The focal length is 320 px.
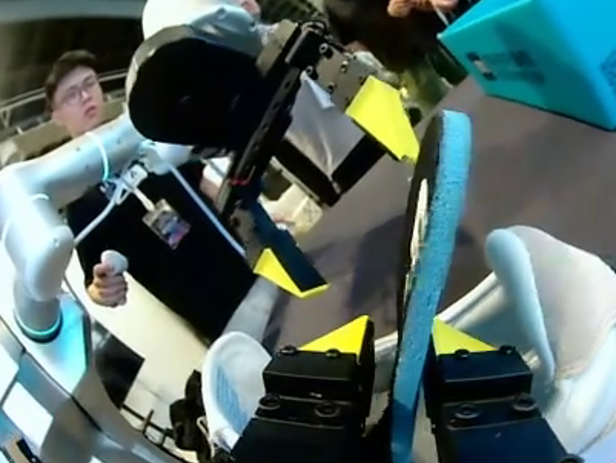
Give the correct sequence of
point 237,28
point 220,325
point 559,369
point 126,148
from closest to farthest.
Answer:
point 559,369 → point 237,28 → point 126,148 → point 220,325

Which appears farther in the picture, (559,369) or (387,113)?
(387,113)

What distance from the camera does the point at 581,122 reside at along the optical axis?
22.4cm

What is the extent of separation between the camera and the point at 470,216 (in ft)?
1.026

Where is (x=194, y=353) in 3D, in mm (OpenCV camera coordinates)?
(-1150, 1150, 2843)

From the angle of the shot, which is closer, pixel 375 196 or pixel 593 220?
pixel 593 220

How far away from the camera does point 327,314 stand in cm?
46.7

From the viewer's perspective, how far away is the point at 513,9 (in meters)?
0.183

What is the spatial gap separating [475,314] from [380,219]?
42.3 centimetres

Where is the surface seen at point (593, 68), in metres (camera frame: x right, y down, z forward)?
(0.217, -0.129, 0.155)

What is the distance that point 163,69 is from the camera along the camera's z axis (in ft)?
0.477

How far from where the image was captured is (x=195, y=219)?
34.32 inches

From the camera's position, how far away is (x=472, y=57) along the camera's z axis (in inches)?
15.29

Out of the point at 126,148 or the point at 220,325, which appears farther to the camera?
the point at 220,325

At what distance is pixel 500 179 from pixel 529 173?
4.1cm

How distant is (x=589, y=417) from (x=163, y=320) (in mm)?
3239

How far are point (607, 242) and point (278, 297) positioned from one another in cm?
69.3

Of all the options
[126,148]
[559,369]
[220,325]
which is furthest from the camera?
[220,325]

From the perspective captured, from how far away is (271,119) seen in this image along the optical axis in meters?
0.190

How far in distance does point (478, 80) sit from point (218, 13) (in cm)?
45.3

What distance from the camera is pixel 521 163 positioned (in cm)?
28.2

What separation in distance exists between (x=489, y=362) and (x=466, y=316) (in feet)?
0.185

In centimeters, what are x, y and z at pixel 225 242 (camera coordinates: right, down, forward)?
(-23.7, 3.3, 90.0)
